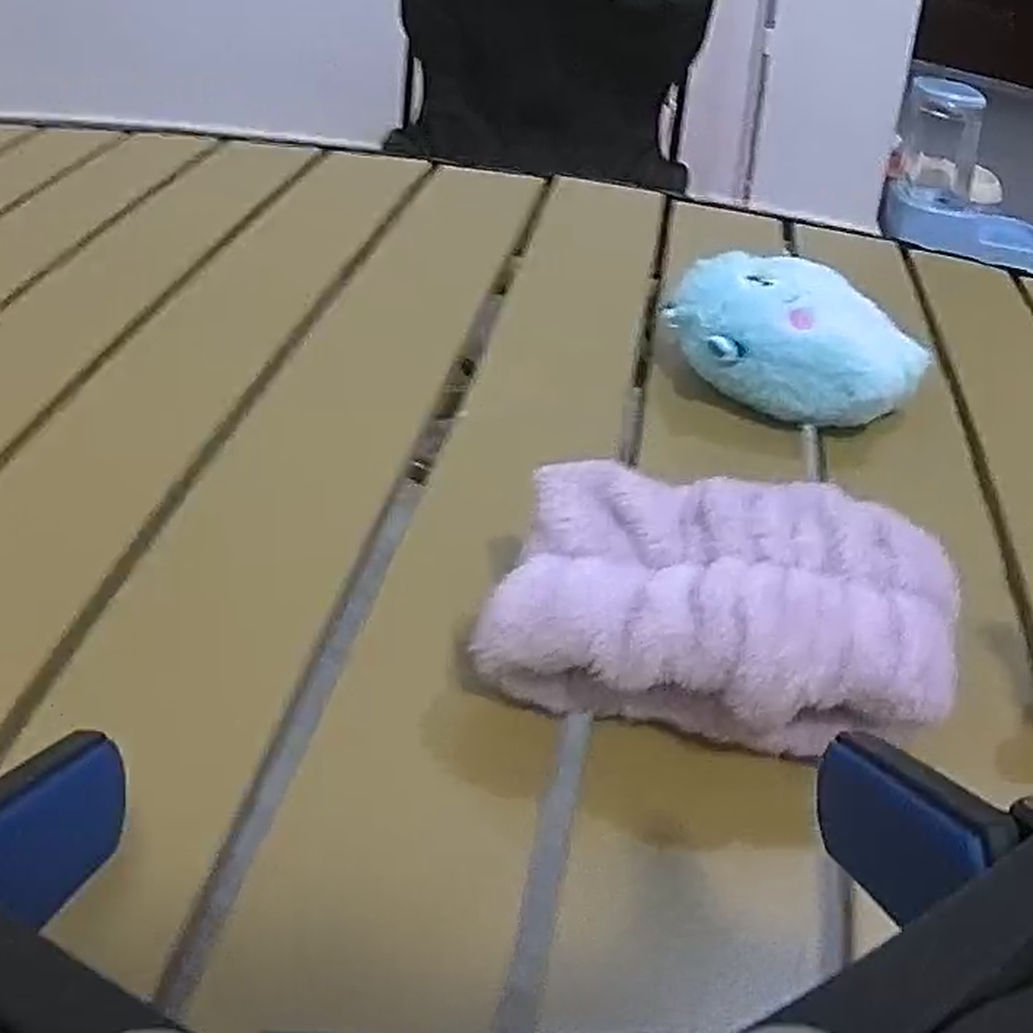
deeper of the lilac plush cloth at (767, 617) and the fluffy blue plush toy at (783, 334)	the fluffy blue plush toy
